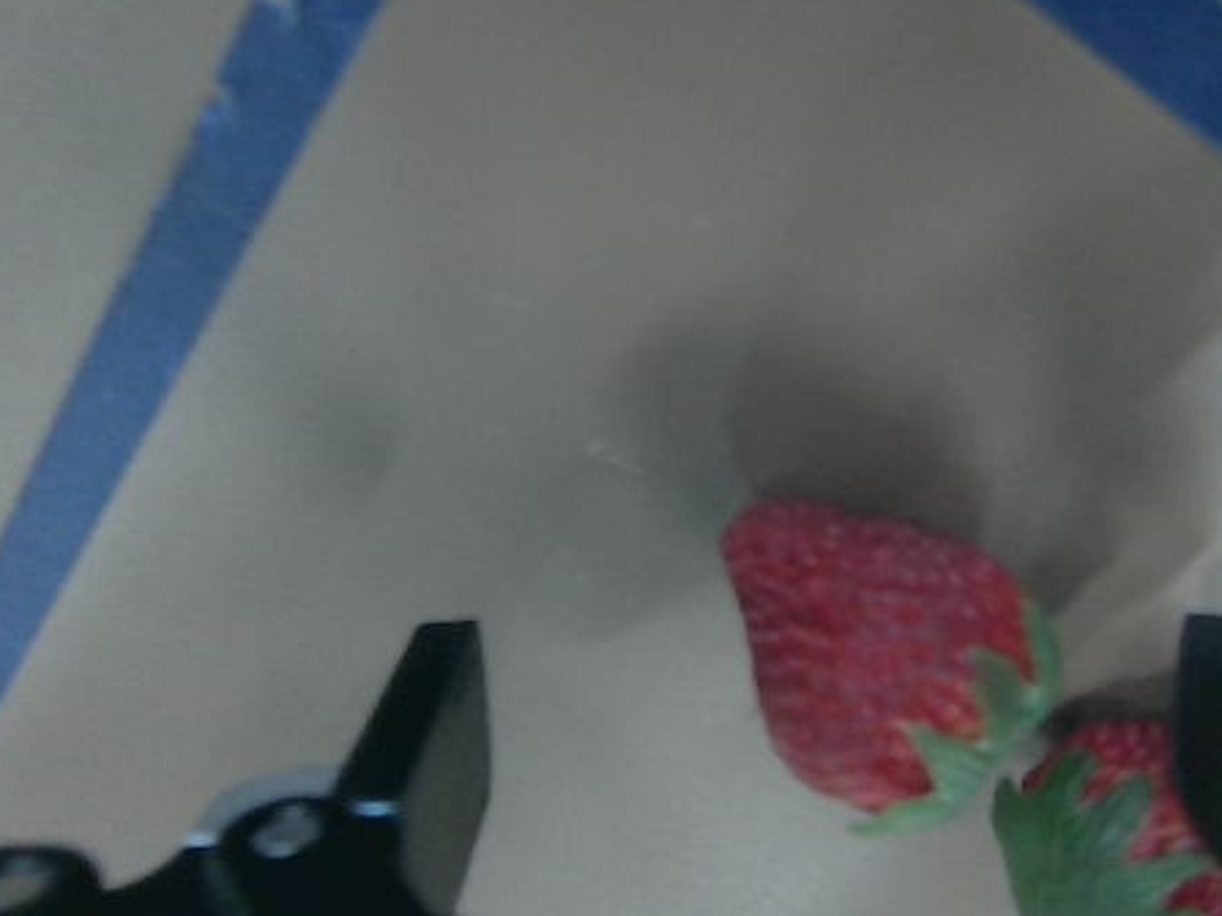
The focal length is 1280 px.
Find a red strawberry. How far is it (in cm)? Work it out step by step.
Position in the image: (906, 657)
Edge pixels: (869, 519), (944, 818)
Apparent size = √((944 - 869)² + (818 - 519)²) = 308 px
True size ≈ 3.1 cm
Depth = focal length · true size / apparent size = 1280 · 3.1 / 308 = 12.9 cm
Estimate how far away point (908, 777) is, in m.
0.12
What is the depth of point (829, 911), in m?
0.19
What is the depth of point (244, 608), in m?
0.17
